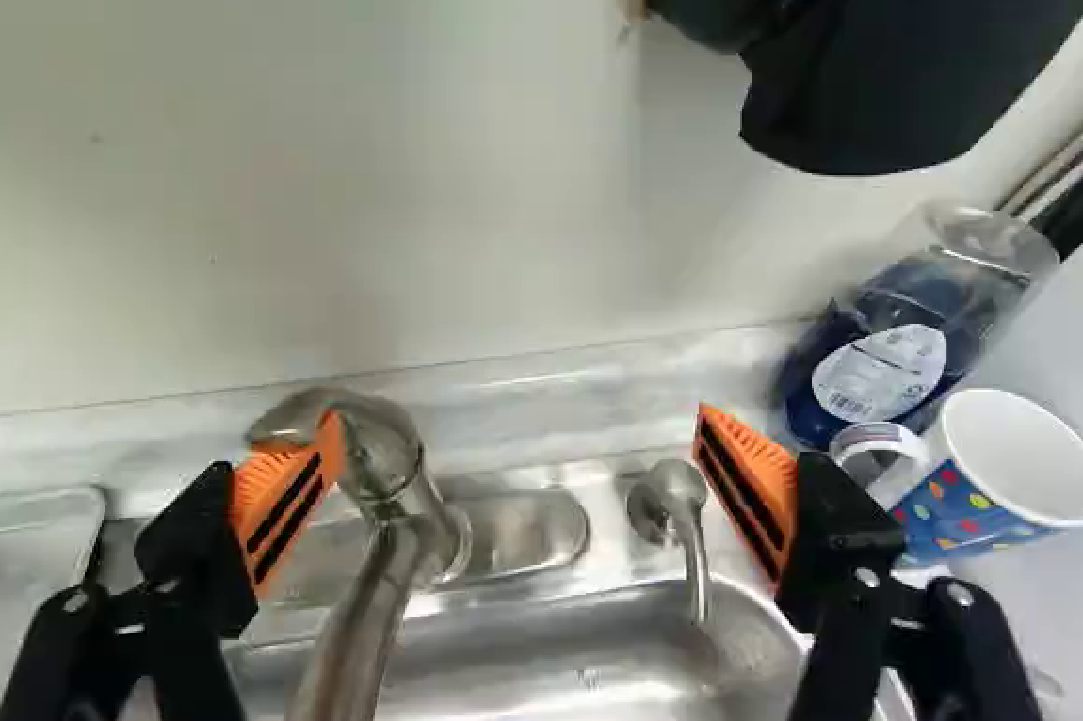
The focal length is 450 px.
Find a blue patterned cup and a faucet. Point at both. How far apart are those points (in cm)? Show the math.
Blue patterned cup: at (999, 477), depth ≈ 25.6 cm
Faucet: at (422, 539), depth ≈ 25.3 cm
Difference across the image ≈ 33.8 cm
Depth difference = 25.6 − 25.3 = 0.3 cm
Distance = √(difference across the image² + depth difference²) = √(33.8² + 0.3²) = 33.8 cm
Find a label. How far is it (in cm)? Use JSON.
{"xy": [878, 377], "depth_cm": 30.7}
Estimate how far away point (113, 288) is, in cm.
26.2
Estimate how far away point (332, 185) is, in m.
0.23
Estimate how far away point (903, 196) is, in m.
0.29
